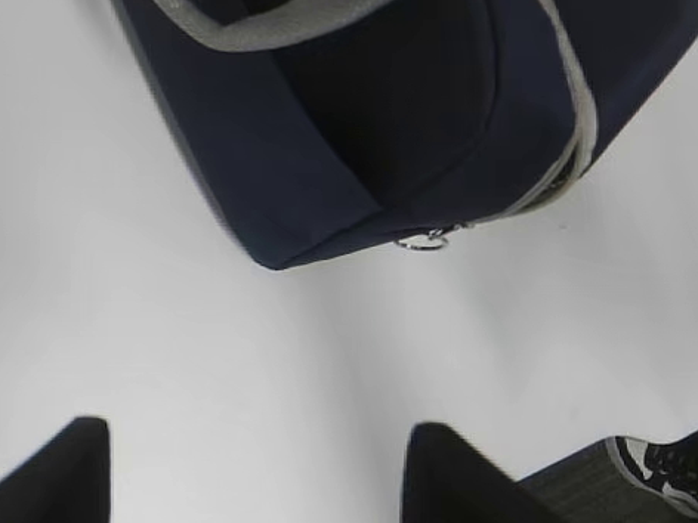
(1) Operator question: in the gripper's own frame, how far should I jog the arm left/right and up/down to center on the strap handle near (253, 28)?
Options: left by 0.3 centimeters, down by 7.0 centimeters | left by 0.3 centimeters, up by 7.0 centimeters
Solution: left by 0.3 centimeters, up by 7.0 centimeters
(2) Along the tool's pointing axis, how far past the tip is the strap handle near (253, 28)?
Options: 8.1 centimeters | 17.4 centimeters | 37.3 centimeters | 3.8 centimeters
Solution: 17.4 centimeters
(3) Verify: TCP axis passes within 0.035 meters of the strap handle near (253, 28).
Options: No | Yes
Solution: No
